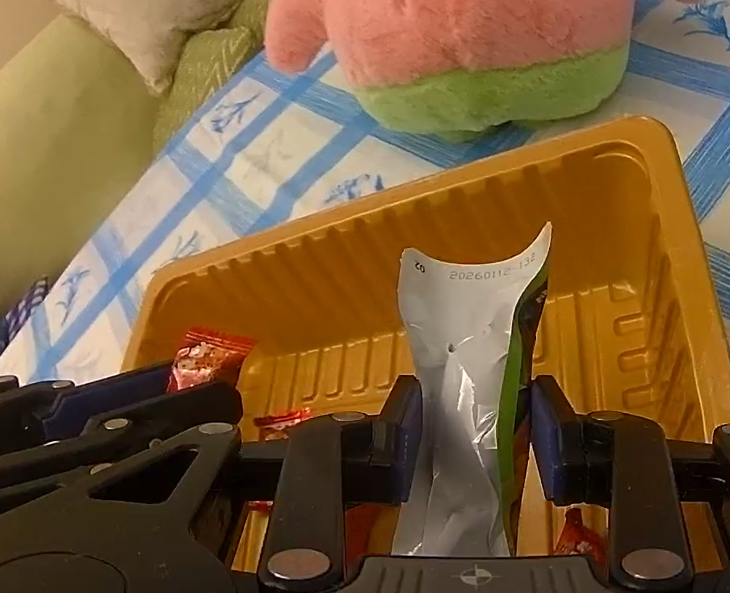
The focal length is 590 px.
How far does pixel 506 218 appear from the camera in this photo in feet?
0.768

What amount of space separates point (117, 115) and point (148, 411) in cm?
122.7

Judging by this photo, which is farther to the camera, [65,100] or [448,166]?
[65,100]

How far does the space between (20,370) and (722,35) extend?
63.7 centimetres

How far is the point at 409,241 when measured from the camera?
256mm

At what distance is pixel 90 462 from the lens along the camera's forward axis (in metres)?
0.142

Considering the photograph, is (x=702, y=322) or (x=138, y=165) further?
(x=138, y=165)

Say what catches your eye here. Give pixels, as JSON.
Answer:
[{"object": "orange plastic tray", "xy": [638, 203]}]

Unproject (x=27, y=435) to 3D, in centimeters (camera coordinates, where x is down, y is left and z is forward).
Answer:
(4.7, 11.3, 17.5)

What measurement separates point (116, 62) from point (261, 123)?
34.92 inches

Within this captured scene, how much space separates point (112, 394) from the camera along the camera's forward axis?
7.40 inches

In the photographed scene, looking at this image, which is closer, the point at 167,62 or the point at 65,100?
the point at 167,62

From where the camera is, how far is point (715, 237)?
228 millimetres

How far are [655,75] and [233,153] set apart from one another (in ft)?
1.118

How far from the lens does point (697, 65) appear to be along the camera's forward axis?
0.939 feet

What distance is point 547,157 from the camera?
211mm

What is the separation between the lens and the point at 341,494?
77 mm

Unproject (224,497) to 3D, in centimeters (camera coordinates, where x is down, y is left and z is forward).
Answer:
(3.0, 2.2, 8.5)
